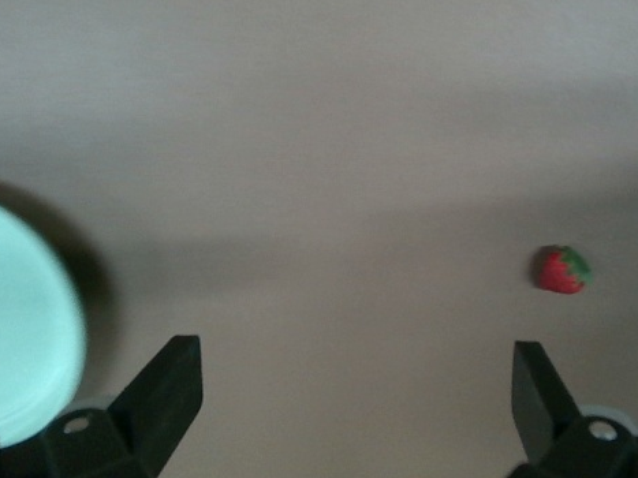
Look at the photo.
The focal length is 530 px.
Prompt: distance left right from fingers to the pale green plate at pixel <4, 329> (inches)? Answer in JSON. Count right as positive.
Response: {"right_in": -9.8}

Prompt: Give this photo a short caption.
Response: Strawberry and pale green dish below a gripper

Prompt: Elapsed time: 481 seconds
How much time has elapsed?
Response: 481 seconds

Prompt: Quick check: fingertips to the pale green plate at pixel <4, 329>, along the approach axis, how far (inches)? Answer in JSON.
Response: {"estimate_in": 7.1}

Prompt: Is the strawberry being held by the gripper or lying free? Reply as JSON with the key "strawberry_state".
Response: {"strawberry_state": "lying free"}

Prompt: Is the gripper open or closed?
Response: The gripper is open, with its two black fingers spread wide apart.

